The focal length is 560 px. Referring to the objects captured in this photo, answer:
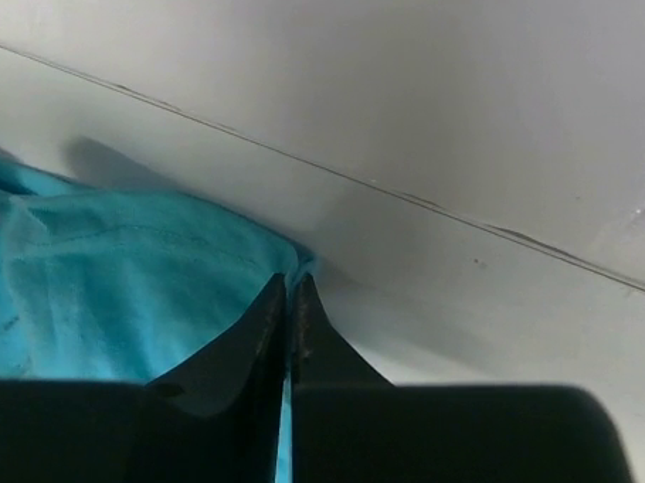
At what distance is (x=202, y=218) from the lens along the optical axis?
5.99 inches

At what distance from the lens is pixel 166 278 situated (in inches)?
6.53

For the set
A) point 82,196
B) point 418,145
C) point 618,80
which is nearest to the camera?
point 618,80

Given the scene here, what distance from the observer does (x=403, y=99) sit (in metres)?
0.11

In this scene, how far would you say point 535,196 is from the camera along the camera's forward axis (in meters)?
0.11

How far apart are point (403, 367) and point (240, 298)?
1.93 inches

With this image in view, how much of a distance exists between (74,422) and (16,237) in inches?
6.89

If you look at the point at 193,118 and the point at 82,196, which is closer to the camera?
the point at 193,118

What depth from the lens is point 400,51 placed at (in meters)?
0.10

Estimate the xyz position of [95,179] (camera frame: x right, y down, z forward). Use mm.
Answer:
(-68, -19, 165)

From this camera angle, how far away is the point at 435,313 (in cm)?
13.8

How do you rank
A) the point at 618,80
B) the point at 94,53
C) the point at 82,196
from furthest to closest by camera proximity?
1. the point at 82,196
2. the point at 94,53
3. the point at 618,80

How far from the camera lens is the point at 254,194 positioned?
0.14m

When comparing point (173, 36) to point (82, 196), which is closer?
point (173, 36)

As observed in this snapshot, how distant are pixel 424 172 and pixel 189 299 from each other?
0.279ft

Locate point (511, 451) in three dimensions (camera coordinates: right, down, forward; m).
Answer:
(0.011, 0.012, 0.032)

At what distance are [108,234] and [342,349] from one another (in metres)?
0.10

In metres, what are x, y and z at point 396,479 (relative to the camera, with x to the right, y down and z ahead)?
(0.004, 0.013, 0.031)

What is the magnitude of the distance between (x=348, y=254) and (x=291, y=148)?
0.03 metres

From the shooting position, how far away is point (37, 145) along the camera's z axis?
167mm

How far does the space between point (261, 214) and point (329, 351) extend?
0.06 m

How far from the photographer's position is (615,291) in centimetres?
11.5
